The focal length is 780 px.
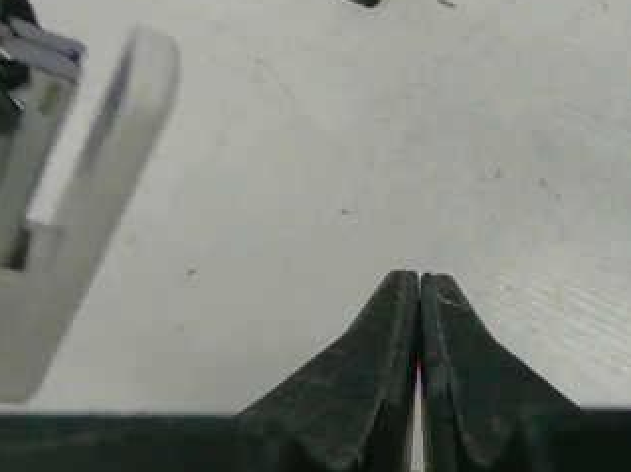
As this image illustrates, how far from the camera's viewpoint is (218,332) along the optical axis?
431mm

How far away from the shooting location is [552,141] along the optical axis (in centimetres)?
36.9

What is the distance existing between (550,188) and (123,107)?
0.832 ft

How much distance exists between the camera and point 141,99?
6.16 inches

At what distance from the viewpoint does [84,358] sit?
18.54 inches

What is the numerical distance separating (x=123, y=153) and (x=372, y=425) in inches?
4.05

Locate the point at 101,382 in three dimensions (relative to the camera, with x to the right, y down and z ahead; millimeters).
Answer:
(-117, 81, 459)

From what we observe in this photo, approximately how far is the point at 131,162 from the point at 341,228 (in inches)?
9.99

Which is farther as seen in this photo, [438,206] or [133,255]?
[133,255]

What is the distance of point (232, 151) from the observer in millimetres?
468

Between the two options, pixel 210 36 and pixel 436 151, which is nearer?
pixel 436 151

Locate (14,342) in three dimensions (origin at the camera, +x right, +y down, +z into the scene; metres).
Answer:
(-0.067, 0.024, 0.188)

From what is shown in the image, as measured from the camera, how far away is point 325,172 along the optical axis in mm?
430

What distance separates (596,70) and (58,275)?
0.286 meters

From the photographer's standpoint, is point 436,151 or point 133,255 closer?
point 436,151

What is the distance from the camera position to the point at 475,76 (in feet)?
1.320

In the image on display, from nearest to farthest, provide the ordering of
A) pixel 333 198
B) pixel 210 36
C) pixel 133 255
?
pixel 333 198 → pixel 133 255 → pixel 210 36

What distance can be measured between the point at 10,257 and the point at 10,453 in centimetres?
15.2

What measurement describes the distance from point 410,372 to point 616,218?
0.276 meters

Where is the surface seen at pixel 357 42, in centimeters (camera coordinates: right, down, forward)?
(2.4, -11.3, 44.9)

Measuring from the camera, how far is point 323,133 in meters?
0.440

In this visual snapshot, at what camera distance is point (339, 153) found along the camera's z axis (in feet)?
1.409

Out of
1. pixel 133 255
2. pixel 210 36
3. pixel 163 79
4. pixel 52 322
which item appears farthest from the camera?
pixel 210 36
